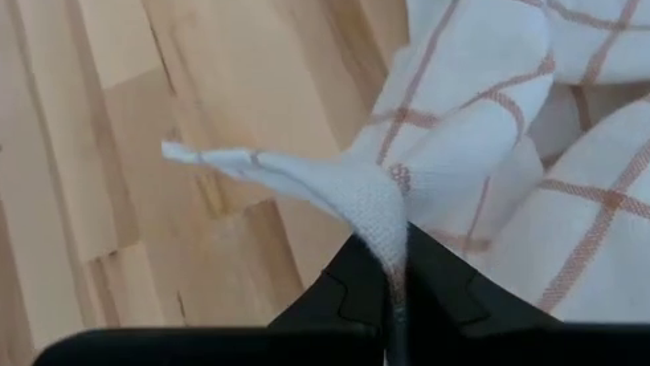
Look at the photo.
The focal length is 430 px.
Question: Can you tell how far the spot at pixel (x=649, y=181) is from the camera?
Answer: roughly 16.5 centimeters

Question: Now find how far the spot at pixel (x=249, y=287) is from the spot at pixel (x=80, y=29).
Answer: roughly 21.4 centimeters

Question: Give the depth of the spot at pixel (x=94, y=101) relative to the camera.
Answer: roughly 29.4 centimeters

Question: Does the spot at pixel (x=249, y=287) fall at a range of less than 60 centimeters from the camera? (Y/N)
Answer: Y

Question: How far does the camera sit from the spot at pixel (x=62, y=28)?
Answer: roughly 30.5 centimeters

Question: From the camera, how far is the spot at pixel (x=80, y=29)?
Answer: roughly 30.2 centimeters

